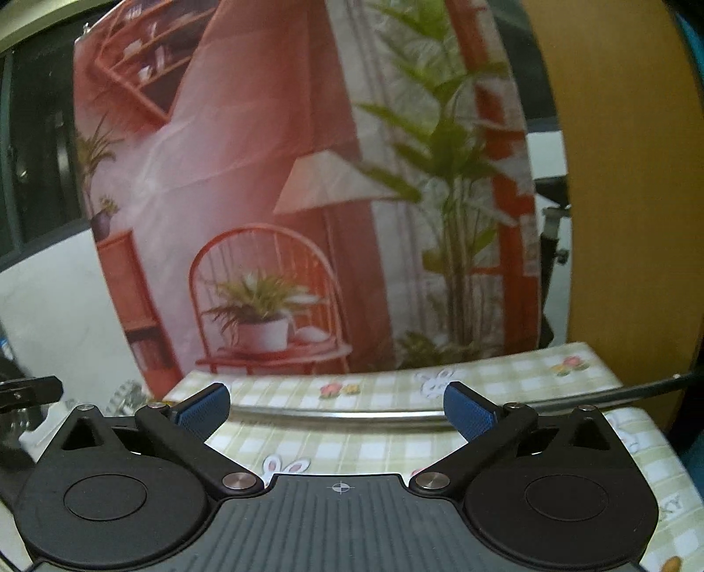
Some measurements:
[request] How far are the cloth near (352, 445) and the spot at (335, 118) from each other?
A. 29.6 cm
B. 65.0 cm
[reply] B
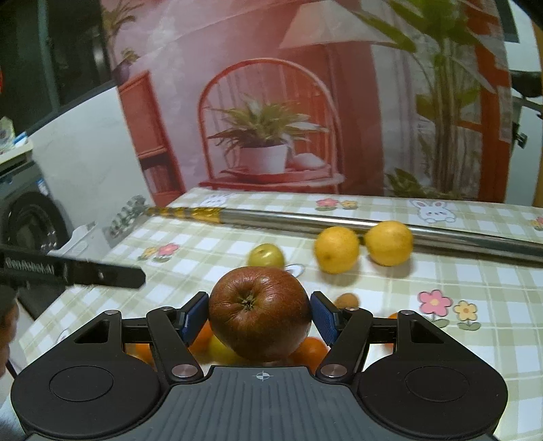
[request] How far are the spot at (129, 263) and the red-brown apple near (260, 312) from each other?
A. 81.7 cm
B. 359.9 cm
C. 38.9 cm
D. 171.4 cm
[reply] C
